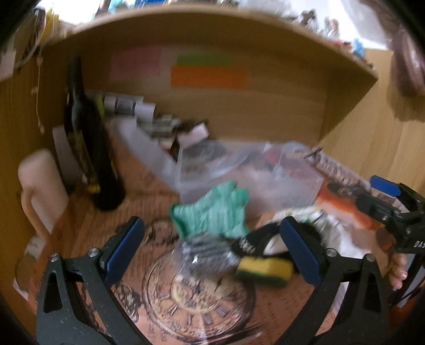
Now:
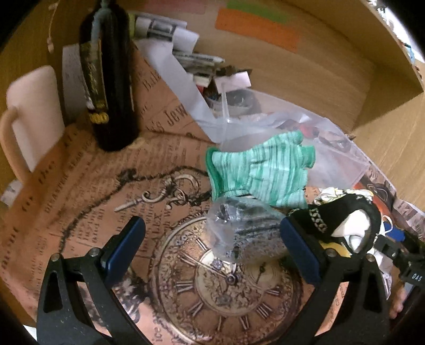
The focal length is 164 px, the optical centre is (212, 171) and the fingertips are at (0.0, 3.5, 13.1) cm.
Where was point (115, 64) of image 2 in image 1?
[96, 146]
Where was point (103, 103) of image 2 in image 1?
[94, 178]
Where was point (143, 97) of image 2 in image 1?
[122, 167]
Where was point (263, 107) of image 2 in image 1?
[226, 147]
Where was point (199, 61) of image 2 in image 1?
[160, 128]
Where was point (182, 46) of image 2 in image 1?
[144, 118]
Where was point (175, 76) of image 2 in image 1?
[142, 146]
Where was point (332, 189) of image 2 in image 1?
[286, 211]
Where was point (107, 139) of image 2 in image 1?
[102, 202]
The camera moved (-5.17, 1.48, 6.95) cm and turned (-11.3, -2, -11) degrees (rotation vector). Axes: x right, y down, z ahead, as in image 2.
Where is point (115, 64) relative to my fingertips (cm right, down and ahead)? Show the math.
In image 1: (96, 146)
Lens distortion: too large to triangulate
Depth by eye ≈ 14.3 cm
Right of the camera ≈ -11.9 cm
Down from the camera ≈ -13.3 cm
From the fingertips = (right, down, depth) − fingertips = (-11.9, -13.3, 14.3) − (0.0, 3.5, 13.1) = (-11.9, -16.8, 1.2) cm
Would the fingertips close on that exact spot? no
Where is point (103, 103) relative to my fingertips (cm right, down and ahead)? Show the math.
In image 1: (94, 178)
Lens distortion: too large to triangulate
Depth by eye ≈ 16.1 cm
Right of the camera ≈ -13.9 cm
Down from the camera ≈ -8.7 cm
From the fingertips = (right, down, depth) − fingertips = (-13.9, -8.7, 16.1) − (0.0, 3.5, 13.1) = (-13.9, -12.2, 3.0) cm
Would the fingertips close on that exact spot? no
